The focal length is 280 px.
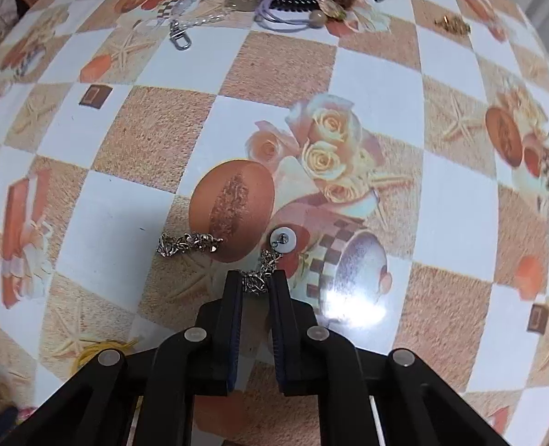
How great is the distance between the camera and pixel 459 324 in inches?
4.95

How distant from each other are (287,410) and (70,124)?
0.23 metres

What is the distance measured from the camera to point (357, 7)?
0.591 feet

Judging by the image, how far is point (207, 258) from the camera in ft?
0.44

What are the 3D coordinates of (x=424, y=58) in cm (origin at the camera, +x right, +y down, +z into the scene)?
(11.8, -12.2, 16.7)

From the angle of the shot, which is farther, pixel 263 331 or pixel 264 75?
pixel 264 75

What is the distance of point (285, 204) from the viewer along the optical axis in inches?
5.55

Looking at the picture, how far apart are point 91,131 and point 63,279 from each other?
9.8 centimetres

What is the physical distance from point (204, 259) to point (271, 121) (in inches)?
3.29

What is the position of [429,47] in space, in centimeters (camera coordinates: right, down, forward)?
(12.9, -13.9, 17.0)

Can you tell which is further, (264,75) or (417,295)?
(264,75)

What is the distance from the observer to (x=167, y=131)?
0.15 m

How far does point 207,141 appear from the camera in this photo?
149 millimetres

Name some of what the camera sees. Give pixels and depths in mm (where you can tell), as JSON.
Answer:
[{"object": "small white round disc", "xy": [284, 241], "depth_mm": 137}, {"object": "silver chain", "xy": [259, 275]}]

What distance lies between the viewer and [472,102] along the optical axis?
15.8cm

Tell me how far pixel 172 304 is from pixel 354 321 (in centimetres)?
8.9

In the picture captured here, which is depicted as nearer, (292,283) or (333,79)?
(292,283)

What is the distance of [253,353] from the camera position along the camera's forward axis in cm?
12.5
